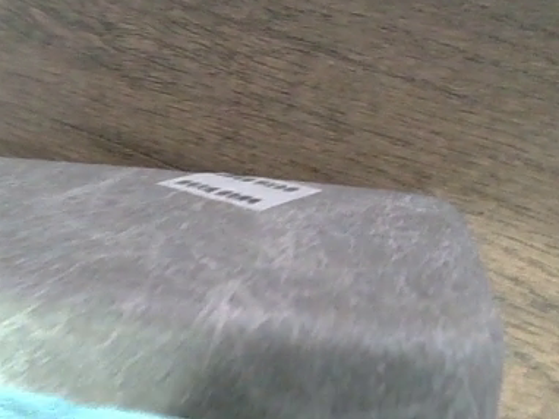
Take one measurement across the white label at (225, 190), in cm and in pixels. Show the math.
True span ≈ 2.8 cm
Edge pixels: (160, 185), (298, 197)
Span in pixels = √((298 − 160)² + (197 − 185)²) = 139 px
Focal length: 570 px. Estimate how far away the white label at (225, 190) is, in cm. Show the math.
Depth = focal length × true span / span in pixels = 570 × 2.8 / 139 = 11.5 cm
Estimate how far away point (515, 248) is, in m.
0.132
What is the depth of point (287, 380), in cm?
6.4
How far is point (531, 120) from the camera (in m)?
0.126
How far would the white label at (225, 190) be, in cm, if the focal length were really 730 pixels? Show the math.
Depth = focal length × true span / span in pixels = 730 × 2.8 / 139 = 14.7 cm
